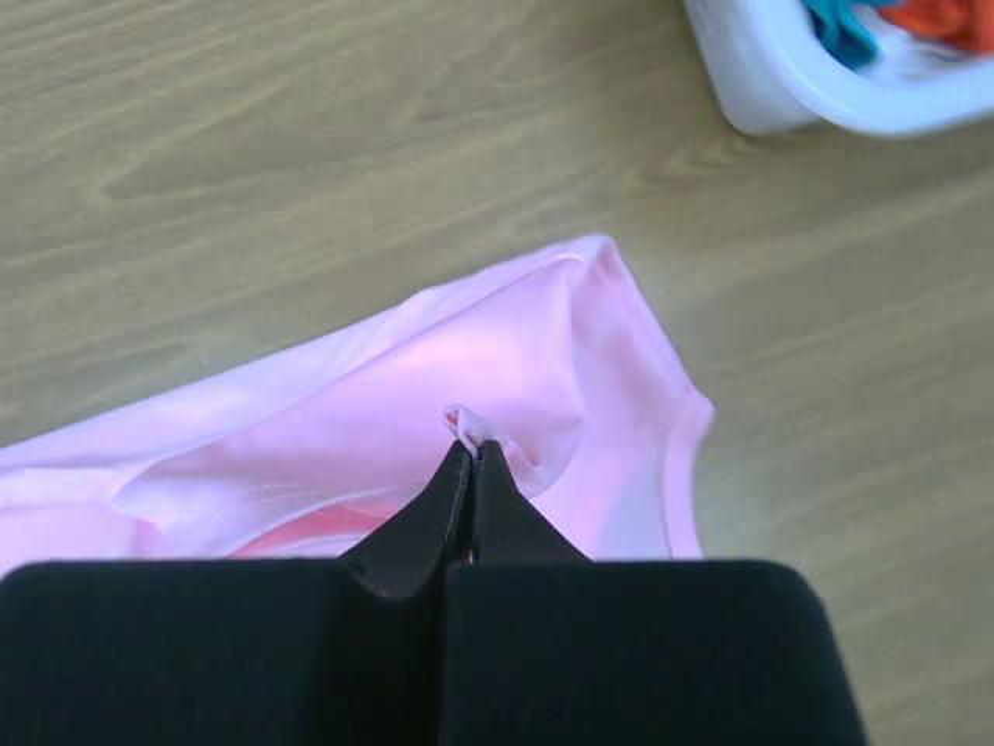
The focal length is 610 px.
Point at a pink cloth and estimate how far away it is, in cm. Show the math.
Location: (281, 457)
Edge pixels: (121, 409), (701, 395)
Apparent size = sqrt((701 - 121)^2 + (409 - 395)^2) = 580 px
True size: about 24.3 cm
Distance = focal length * true size / apparent size = 610 * 24.3 / 580 = 25.6 cm
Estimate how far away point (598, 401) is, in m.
0.259
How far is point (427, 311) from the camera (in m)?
0.255
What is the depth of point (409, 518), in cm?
9.6
